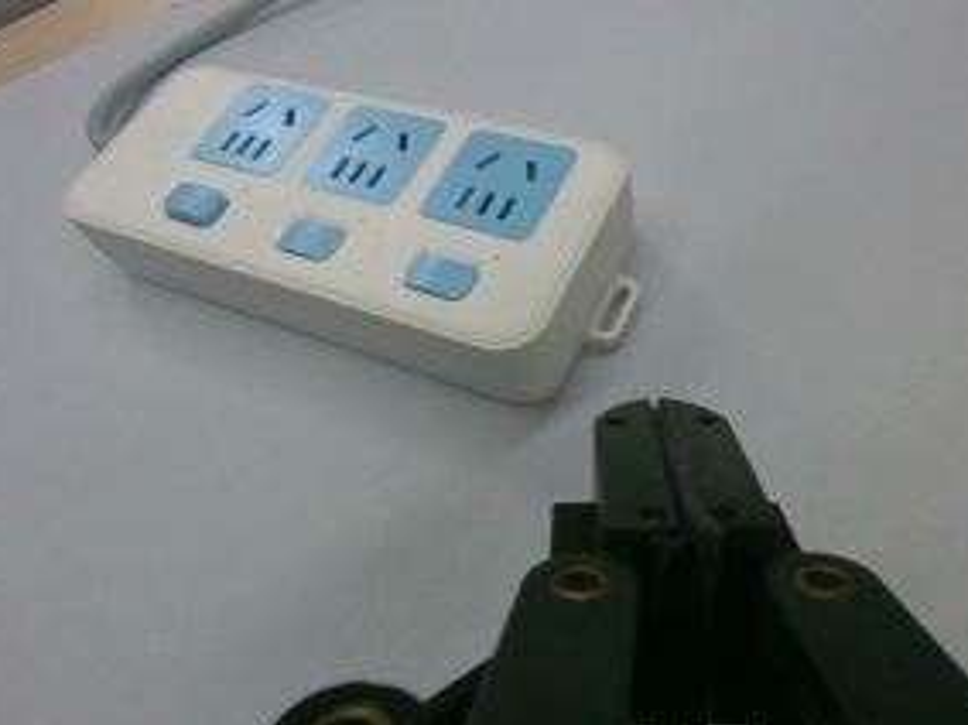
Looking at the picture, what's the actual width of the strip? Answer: roughly 7.4 cm
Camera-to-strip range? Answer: roughly 20.3 cm
